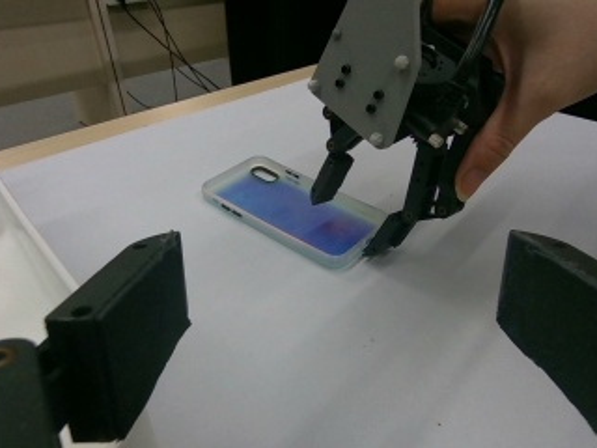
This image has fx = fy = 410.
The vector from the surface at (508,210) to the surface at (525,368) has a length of 160 mm.
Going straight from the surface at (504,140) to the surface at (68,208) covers 320 mm.
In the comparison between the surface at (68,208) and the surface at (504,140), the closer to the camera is the surface at (504,140).
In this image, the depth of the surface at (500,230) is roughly 315 mm.
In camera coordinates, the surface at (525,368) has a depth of 218 mm.
